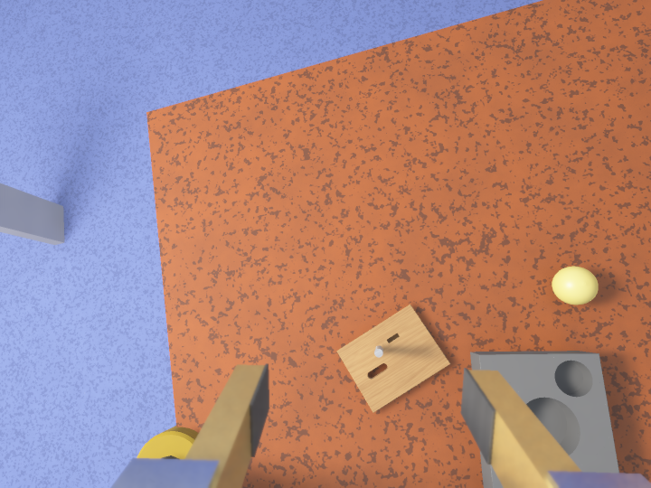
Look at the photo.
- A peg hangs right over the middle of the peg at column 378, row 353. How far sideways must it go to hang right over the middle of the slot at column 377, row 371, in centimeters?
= 2.3
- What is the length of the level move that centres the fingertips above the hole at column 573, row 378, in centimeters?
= 18.6
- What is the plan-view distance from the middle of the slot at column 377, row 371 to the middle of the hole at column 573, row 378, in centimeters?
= 18.4
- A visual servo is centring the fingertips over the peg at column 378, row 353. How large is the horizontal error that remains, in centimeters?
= 0.5
